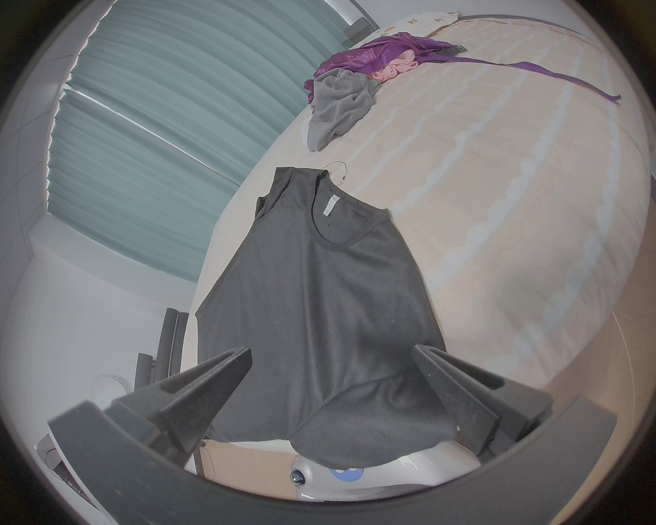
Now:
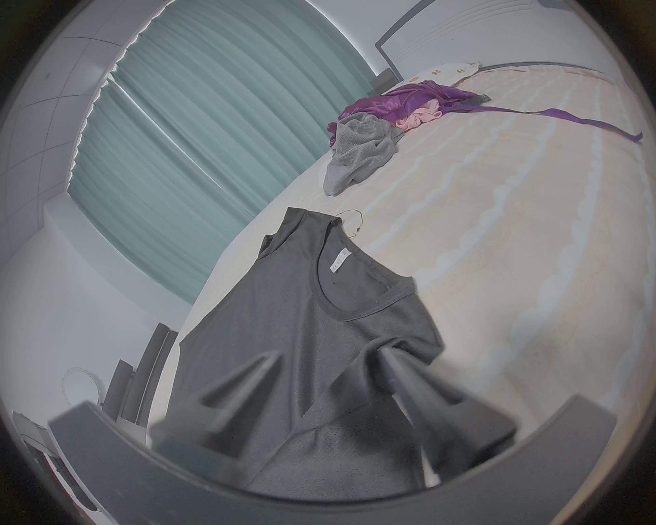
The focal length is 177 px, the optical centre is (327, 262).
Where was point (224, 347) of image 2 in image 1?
[240, 301]
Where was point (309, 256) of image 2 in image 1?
[303, 207]
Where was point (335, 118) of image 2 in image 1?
[311, 75]
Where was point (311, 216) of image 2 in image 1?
[300, 173]
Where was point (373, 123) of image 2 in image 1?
[349, 78]
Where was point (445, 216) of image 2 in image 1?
[414, 159]
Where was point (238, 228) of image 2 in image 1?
[226, 198]
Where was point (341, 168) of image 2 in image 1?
[322, 124]
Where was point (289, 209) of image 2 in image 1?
[277, 169]
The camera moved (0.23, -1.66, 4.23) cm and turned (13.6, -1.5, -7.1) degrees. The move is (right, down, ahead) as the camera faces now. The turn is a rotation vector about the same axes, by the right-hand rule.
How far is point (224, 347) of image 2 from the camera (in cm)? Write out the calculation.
Same point in image 1: (240, 301)
Lens distortion: too large to triangulate
Depth: about 27.1 cm
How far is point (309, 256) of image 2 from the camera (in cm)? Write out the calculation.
Same point in image 1: (303, 207)
Lens distortion: small
Without the rotation = (303, 207) rotated by (-13.6, 1.5, 7.1) degrees = (313, 249)
Disparity in y = 249 - 256 = -7 px, too small to triangulate
Depth: about 26.5 cm
